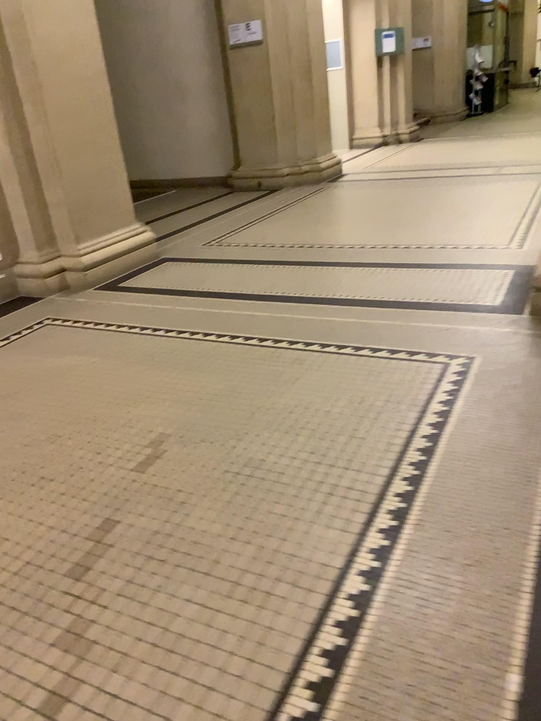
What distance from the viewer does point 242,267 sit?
411cm

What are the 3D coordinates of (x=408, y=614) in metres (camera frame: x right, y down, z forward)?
(0.30, 0.57, 1.31)

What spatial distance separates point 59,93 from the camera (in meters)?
3.79

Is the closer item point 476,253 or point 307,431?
point 307,431

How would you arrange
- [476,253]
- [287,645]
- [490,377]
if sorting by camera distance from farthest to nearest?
[476,253] > [490,377] > [287,645]

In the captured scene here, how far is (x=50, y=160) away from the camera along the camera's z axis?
3840 mm

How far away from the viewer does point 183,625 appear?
1348mm

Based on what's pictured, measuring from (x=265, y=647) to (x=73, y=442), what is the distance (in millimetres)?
1169

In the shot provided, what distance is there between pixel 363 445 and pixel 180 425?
0.68m

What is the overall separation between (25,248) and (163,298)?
1.06m

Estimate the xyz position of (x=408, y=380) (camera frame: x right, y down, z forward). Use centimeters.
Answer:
(54, 11, 232)

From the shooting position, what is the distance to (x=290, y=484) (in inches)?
70.3

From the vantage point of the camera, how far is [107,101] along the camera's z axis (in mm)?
3943

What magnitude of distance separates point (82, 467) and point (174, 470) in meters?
0.33

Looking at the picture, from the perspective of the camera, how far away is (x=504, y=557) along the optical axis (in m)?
1.43

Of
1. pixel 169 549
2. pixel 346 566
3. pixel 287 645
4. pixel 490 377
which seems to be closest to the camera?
pixel 287 645

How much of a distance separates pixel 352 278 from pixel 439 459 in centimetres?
196

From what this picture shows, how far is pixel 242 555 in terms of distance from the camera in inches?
60.4

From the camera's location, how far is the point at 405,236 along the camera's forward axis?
432 cm

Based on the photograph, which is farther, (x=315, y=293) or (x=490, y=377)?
(x=315, y=293)

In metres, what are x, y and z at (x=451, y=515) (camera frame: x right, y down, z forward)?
(0.48, 0.43, 1.58)

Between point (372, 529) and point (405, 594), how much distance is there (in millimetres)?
228

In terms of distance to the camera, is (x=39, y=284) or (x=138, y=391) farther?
(x=39, y=284)
